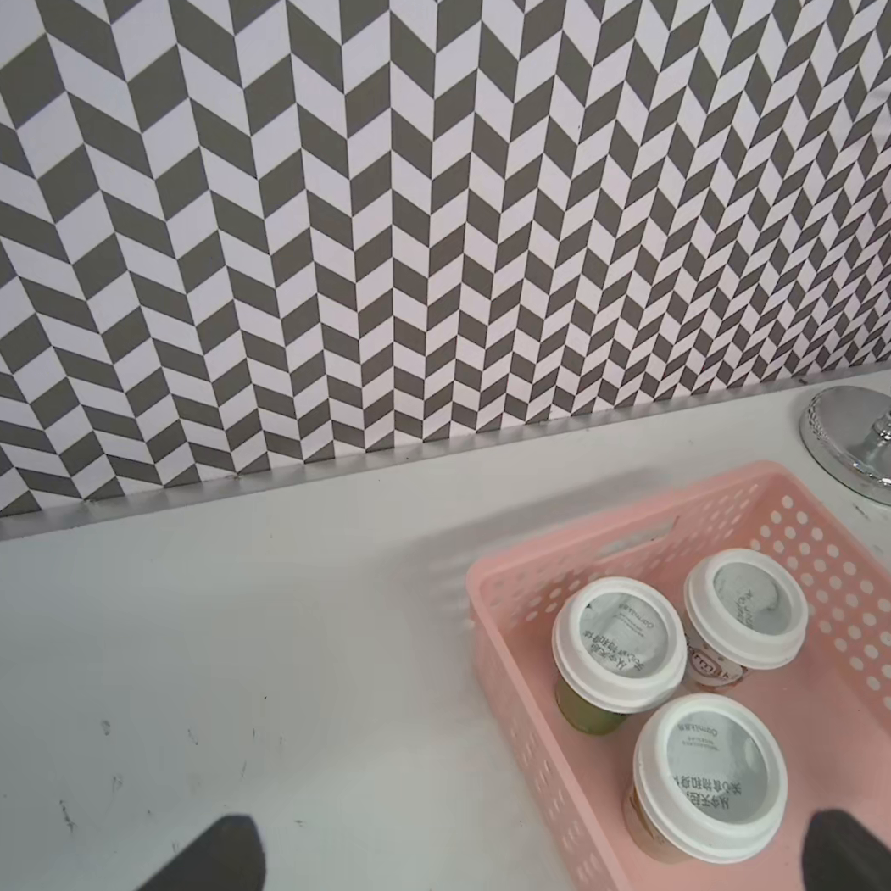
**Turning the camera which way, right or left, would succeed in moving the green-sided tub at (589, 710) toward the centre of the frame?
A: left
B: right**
B

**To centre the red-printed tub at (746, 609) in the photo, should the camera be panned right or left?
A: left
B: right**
B

